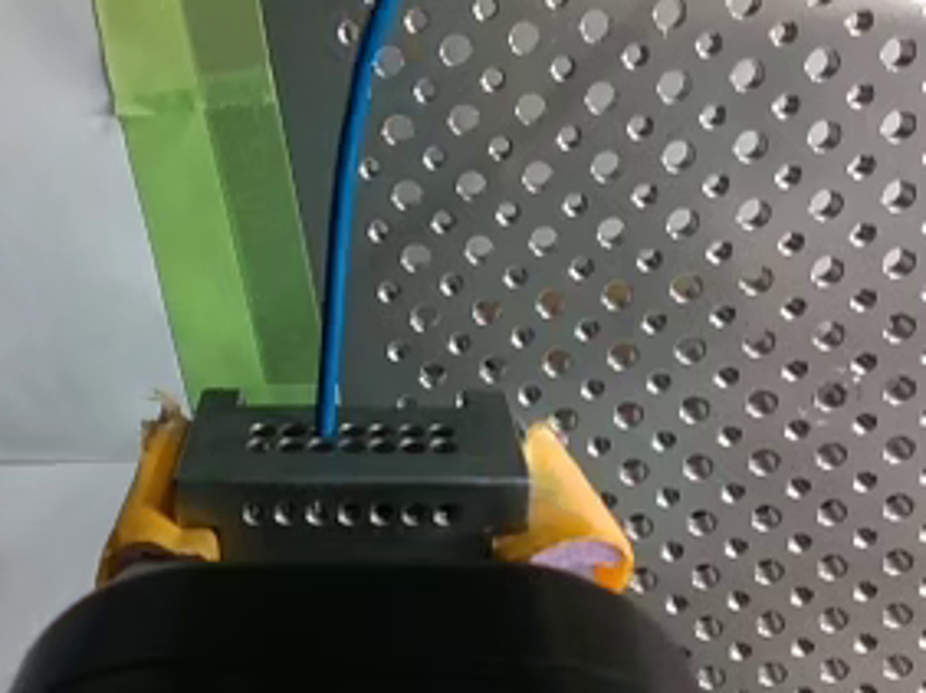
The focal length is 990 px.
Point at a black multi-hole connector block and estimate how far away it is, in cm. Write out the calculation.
Position in the image: (395, 491)
Endpoints: (175, 476), (527, 476)
Size in the image = 527 − 175 = 352 px
Physical size ≈ 4.0 cm
Depth = focal length × physical size ÷ size in the image = 990 × 4.0 ÷ 352 = 11.2 cm
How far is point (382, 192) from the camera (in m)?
0.31
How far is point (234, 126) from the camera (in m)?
0.31
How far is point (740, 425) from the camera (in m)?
0.32
